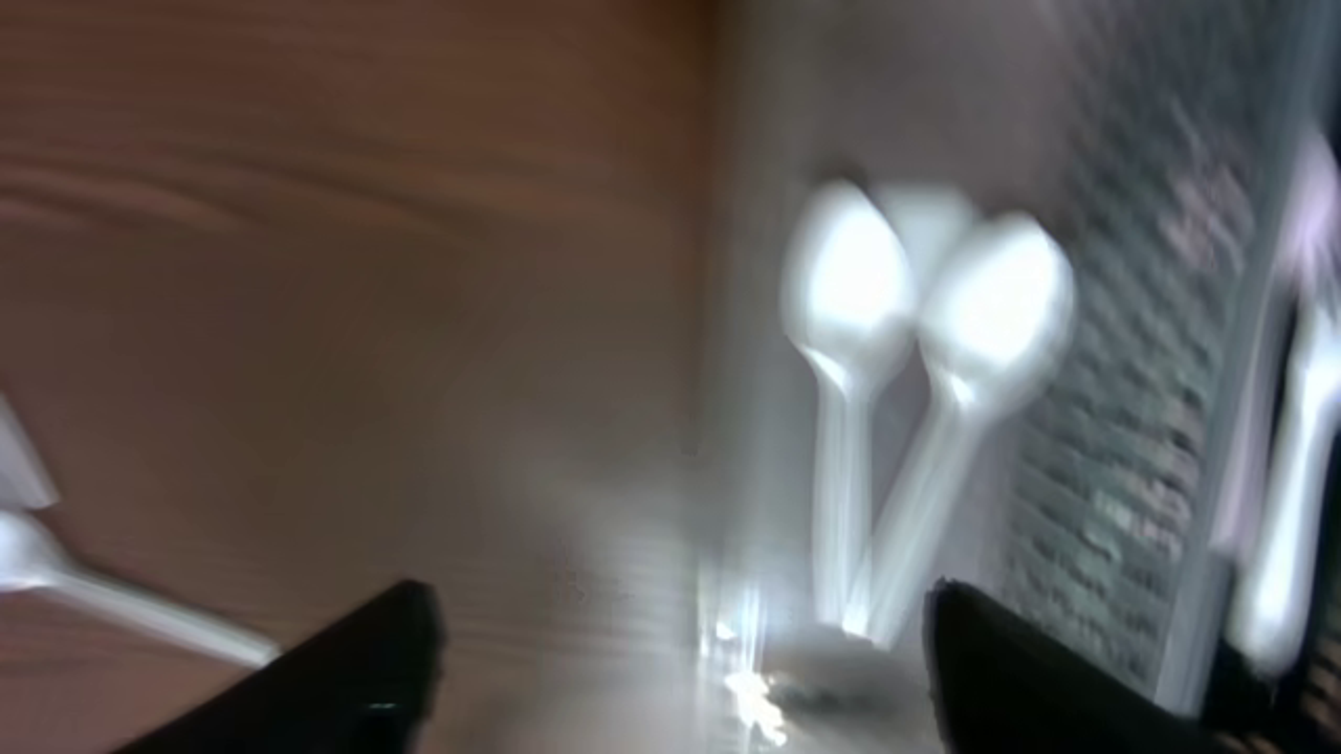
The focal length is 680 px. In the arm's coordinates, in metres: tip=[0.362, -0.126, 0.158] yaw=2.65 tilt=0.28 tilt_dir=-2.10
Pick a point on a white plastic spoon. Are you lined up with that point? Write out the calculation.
White plastic spoon: at (34, 562)
Where the gripper would land: (668, 390)
Gap right in the image ≈ -0.257 m
Gap up in the image ≈ -0.075 m
Image right, in the arm's axes = (cos(yaw), sin(yaw)) = (cos(2.65), sin(2.65)) = (-0.882, 0.472)
Image up, in the arm's axes = (-sin(yaw), cos(yaw)) = (-0.472, -0.882)
Move = gap right × image right + gap up × image up = -0.257 × (-0.882, 0.472) + (-0.075) × (-0.472, -0.882) = (0.262, -0.055) m
New position = tip + move = (0.362, -0.126) + (0.262, -0.055) = (0.624, -0.181) m
Length of the move = √(0.262² + (-0.055)²) = 0.268 m
Lined up (within 0.02 m)? 0.268 ≥ 0.02, so no
